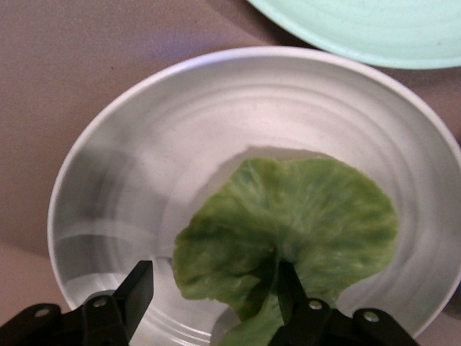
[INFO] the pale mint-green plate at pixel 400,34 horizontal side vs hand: Right.
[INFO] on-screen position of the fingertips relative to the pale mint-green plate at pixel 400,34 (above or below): Below.
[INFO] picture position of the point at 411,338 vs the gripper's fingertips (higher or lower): Lower.
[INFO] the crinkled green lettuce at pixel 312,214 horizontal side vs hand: Right.
